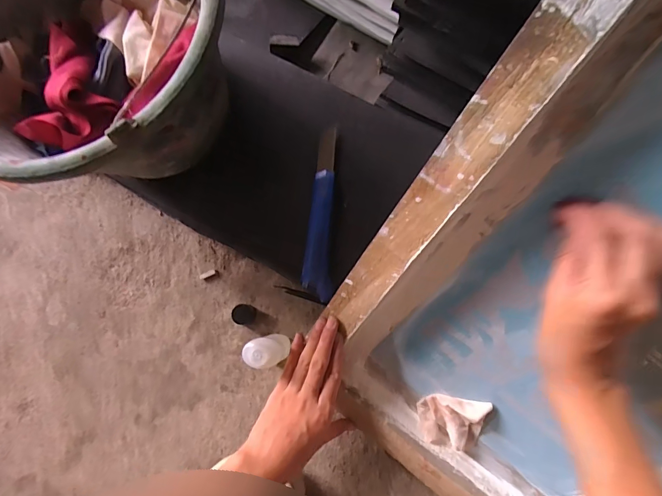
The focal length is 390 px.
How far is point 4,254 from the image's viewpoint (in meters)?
0.499

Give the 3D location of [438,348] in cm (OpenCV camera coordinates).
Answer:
(10.4, 9.7, 38.1)

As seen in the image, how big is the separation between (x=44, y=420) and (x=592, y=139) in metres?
0.601

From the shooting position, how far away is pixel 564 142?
261 mm

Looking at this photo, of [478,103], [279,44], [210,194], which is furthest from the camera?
[279,44]

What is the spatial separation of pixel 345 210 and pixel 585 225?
0.225 metres

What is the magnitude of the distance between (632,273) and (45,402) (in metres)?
0.582

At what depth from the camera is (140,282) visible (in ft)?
1.607

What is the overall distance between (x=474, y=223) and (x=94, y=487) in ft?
1.619

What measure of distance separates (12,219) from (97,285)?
149 mm

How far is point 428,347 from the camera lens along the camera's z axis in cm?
38.7

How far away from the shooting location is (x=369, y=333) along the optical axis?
407mm

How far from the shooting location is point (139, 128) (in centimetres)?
27.0

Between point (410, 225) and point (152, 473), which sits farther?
point (152, 473)

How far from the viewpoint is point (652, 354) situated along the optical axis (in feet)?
0.942

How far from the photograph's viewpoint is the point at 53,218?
511mm

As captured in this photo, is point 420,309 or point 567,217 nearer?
point 567,217

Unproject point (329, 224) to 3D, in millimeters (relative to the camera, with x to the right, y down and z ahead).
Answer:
(-1, -24, 412)

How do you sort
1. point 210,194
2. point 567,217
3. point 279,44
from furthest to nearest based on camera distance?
1. point 279,44
2. point 210,194
3. point 567,217

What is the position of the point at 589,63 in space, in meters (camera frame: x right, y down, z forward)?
(0.156, -0.112, 0.238)

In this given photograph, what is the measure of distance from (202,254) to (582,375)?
16.14 inches

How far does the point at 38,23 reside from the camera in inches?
14.41
